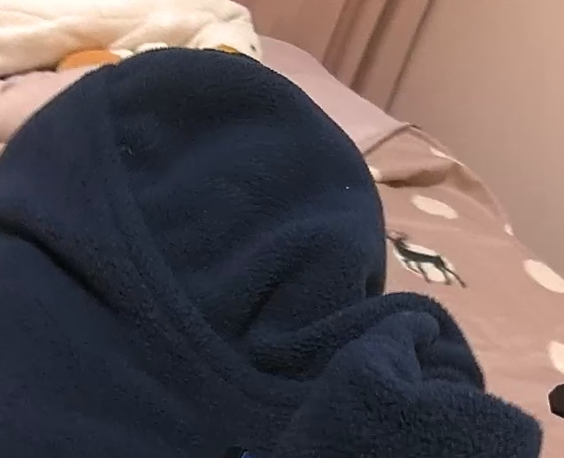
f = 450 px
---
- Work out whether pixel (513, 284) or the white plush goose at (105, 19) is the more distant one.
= white plush goose at (105, 19)
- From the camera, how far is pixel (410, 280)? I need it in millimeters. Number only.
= 401
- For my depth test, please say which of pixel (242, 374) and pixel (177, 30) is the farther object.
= pixel (177, 30)
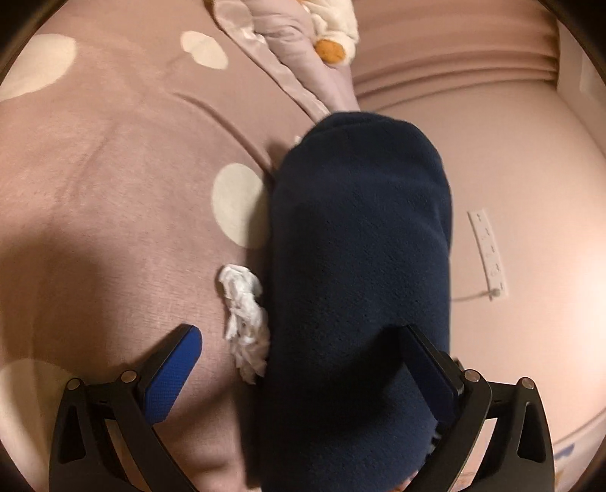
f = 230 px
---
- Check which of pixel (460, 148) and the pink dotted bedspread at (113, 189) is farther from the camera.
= pixel (460, 148)
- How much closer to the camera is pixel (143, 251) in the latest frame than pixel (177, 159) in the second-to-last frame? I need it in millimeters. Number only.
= 75
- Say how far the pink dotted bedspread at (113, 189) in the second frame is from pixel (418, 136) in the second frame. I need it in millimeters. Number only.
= 191
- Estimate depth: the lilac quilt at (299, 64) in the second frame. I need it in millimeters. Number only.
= 332
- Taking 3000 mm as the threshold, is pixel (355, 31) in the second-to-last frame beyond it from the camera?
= no
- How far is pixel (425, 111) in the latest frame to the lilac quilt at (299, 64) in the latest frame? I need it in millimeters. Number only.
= 1224
